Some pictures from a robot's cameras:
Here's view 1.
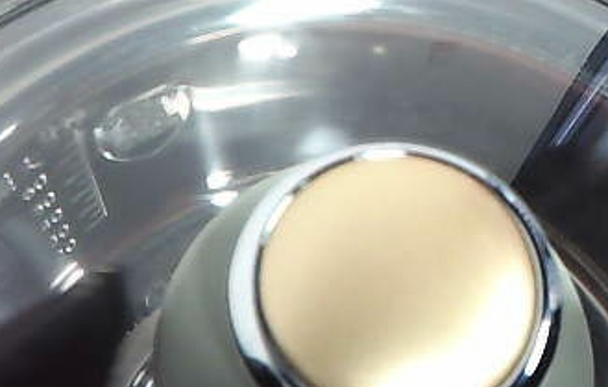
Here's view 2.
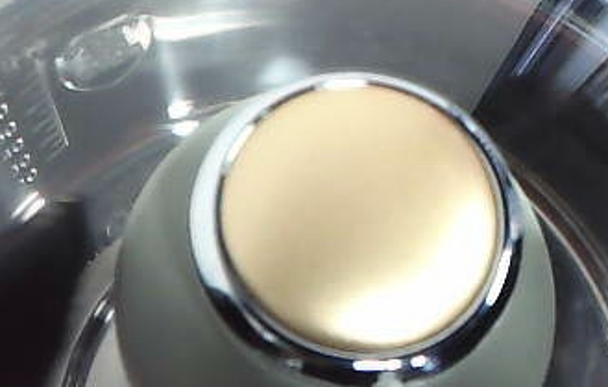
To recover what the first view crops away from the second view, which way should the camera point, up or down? Down.
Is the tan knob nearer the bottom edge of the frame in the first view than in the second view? Yes.
